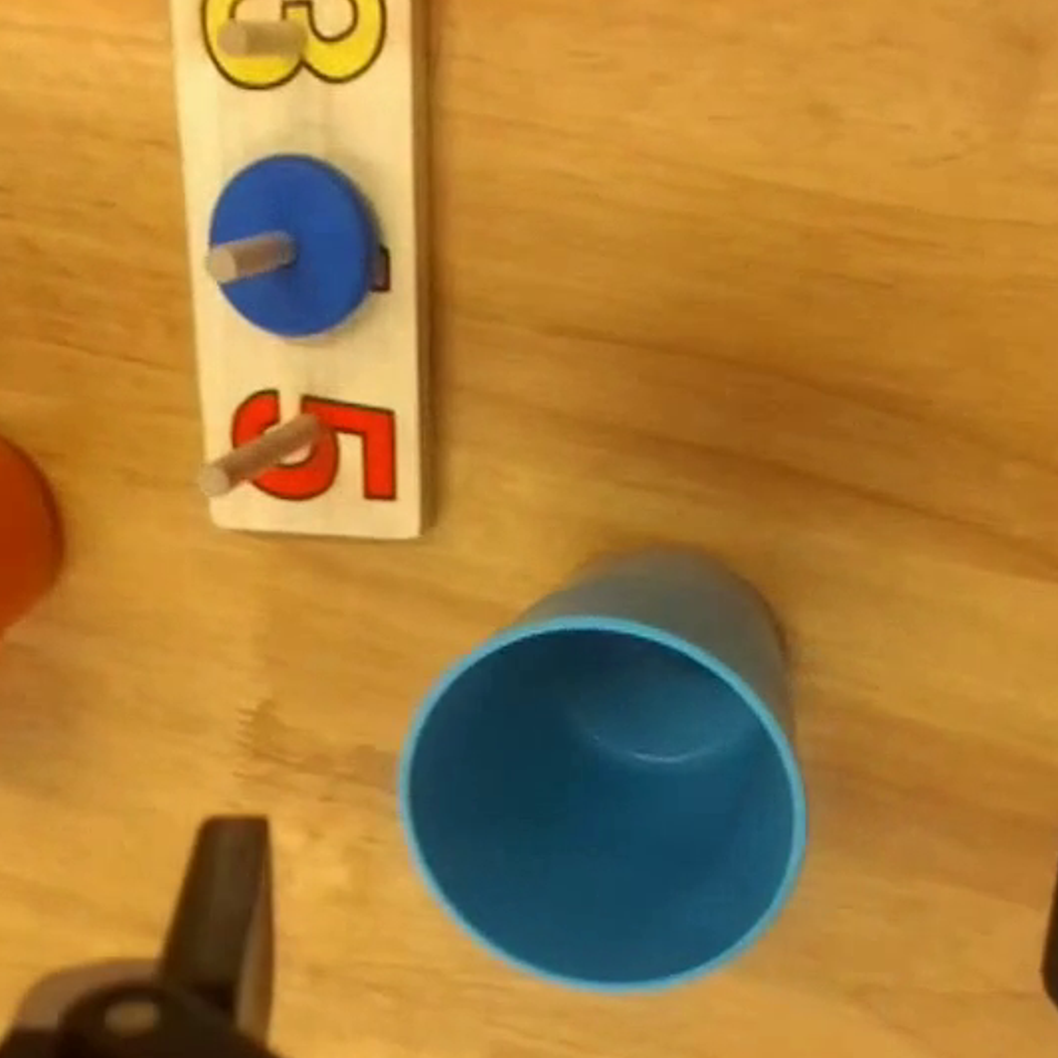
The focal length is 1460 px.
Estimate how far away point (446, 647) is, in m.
0.36
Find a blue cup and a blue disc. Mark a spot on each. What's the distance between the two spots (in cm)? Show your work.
Blue cup: pixel (597, 768), depth ≈ 34.5 cm
Blue disc: pixel (289, 197), depth ≈ 31.6 cm
Gap in the image plane ≈ 14.3 cm
Depth gap = 34.5 − 31.6 = 2.9 cm
Distance = √(gap in the image plane² + depth gap²) = √(14.3² + 2.9²) = 14.6 cm
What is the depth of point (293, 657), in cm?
37.8
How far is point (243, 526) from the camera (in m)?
0.35
